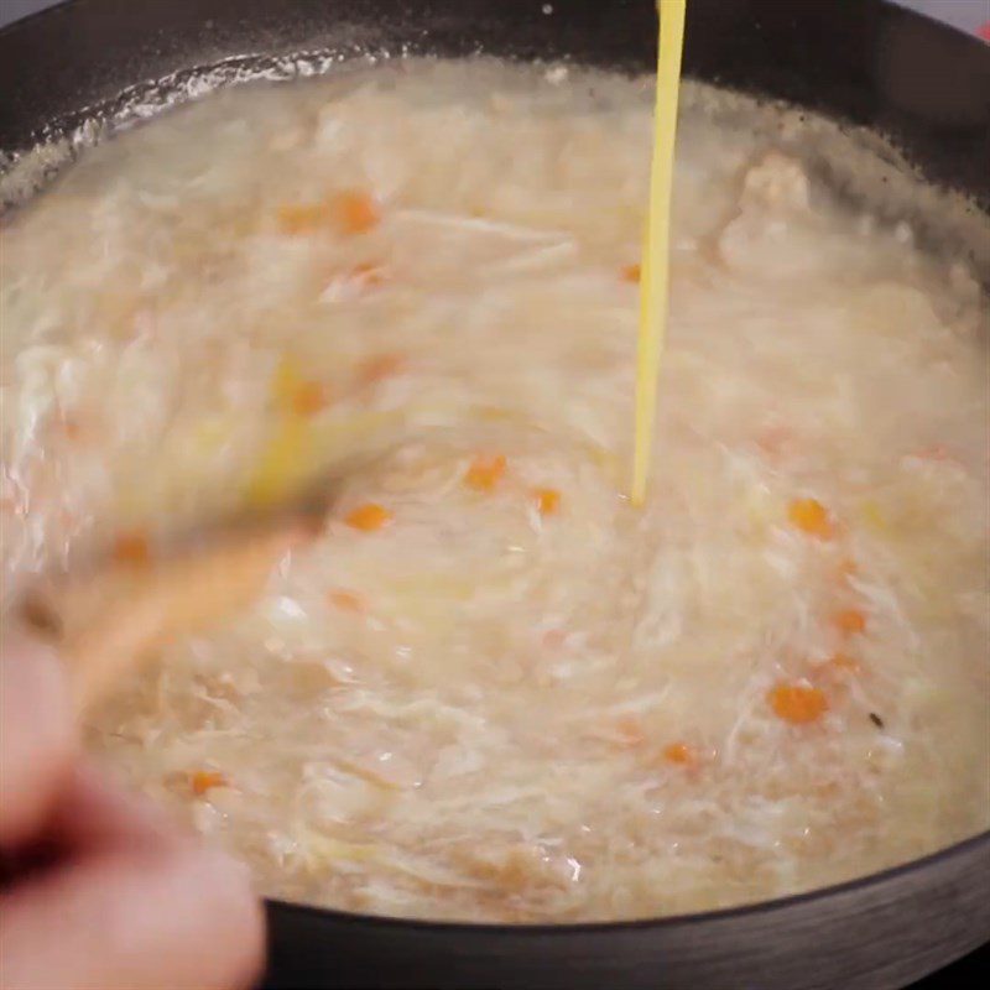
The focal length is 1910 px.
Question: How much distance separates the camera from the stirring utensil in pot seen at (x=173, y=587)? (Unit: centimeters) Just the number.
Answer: 45.0

